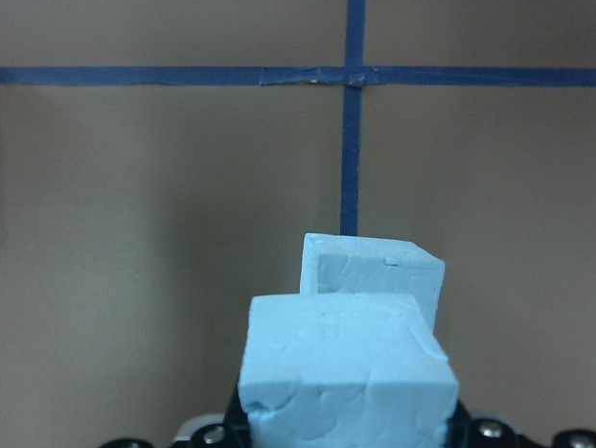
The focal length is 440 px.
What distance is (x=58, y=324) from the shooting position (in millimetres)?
255

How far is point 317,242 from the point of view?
22.6 cm

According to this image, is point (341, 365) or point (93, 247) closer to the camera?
point (341, 365)

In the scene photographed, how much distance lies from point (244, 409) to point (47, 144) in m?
0.197

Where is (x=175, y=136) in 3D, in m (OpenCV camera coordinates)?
(-0.066, -0.047, 0.242)

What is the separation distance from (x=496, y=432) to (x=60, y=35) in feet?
0.850

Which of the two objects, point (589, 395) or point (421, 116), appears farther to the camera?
point (589, 395)

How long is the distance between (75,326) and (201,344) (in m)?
0.073

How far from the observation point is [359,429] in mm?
111

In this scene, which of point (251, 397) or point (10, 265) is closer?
point (251, 397)

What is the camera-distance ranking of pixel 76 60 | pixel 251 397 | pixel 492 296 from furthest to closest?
pixel 492 296 → pixel 76 60 → pixel 251 397

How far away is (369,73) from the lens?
241 millimetres

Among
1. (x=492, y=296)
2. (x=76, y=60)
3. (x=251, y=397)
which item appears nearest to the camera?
(x=251, y=397)

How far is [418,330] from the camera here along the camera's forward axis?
0.131 metres

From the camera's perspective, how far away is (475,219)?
25.5 centimetres

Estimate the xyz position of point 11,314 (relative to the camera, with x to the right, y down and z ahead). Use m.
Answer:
(-0.163, 0.051, 0.253)

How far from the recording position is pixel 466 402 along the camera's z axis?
10.69 inches

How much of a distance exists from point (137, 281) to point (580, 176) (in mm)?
260

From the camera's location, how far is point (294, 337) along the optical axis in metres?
0.129

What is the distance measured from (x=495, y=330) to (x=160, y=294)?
19.9cm

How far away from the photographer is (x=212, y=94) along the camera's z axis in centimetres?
24.0

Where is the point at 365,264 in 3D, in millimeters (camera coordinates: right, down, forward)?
(30, 18, 196)

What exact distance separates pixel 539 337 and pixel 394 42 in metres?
0.193
